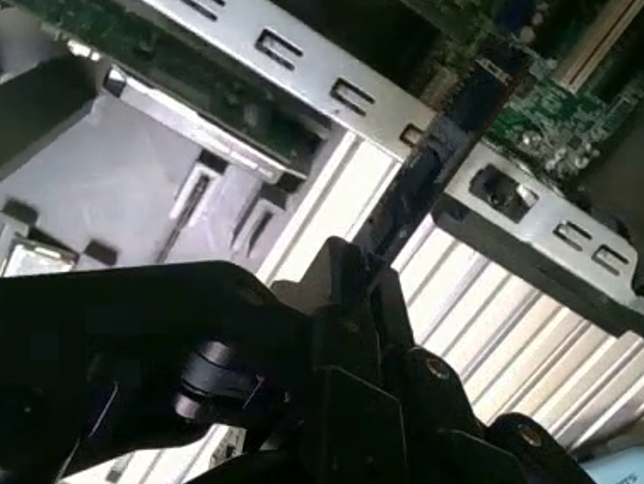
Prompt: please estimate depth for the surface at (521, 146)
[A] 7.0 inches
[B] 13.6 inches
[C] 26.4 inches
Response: B

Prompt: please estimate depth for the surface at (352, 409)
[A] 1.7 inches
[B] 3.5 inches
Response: B

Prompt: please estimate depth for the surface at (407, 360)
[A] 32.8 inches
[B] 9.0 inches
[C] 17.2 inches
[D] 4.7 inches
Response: D

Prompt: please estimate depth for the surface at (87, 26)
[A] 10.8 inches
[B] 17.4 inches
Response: A

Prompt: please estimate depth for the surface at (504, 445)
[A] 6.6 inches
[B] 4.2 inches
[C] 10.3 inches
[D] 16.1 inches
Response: B

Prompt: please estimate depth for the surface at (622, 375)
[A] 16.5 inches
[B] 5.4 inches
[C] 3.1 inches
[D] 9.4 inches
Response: A

